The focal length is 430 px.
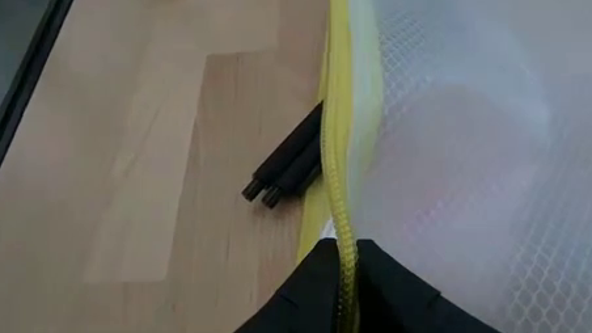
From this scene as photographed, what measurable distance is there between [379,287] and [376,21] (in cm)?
16.0

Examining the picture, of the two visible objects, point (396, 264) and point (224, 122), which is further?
point (224, 122)

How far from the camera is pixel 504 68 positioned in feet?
0.628

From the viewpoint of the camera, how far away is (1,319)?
7.59 inches

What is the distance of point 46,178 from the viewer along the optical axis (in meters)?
0.234

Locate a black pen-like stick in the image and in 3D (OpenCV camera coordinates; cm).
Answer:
[284, 163], at (-0.5, -0.1, 19.3)

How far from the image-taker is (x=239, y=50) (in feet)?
0.836

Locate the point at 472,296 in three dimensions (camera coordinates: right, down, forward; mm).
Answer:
(61, 45, 144)

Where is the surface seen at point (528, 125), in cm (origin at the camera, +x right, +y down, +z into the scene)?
(9.7, -1.7, 17.6)

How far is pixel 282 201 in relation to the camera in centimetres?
19.5

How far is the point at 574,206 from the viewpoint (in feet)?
0.516

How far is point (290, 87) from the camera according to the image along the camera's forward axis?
0.231 metres

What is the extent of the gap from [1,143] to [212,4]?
0.512ft

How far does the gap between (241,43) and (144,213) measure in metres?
0.116

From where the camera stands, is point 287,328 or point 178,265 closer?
point 287,328

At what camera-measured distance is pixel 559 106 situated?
0.589 ft

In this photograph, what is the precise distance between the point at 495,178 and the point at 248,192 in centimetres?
10.5

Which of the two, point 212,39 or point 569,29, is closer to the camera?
point 569,29
